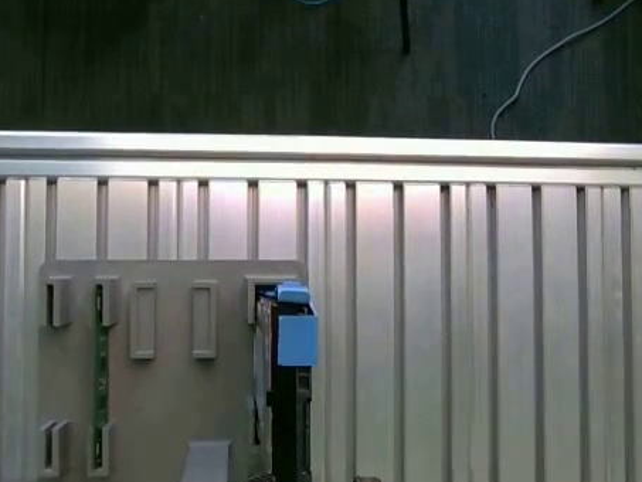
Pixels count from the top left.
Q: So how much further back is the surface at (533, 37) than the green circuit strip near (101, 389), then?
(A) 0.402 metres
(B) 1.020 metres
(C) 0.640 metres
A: B
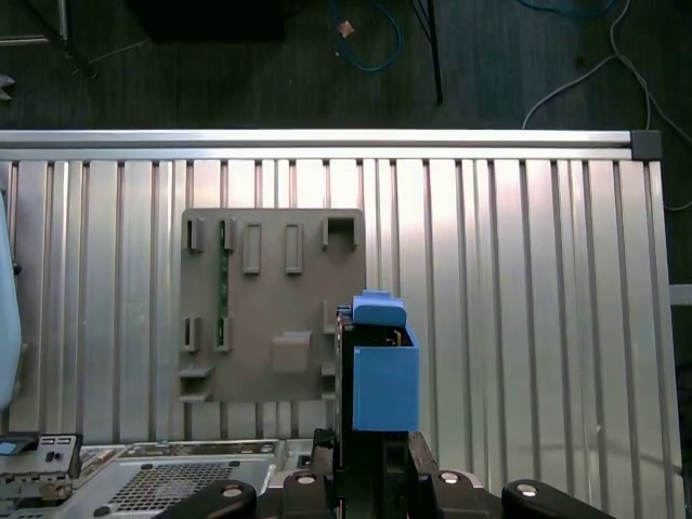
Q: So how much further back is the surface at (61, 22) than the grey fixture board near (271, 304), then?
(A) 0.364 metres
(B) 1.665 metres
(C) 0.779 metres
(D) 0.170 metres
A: C
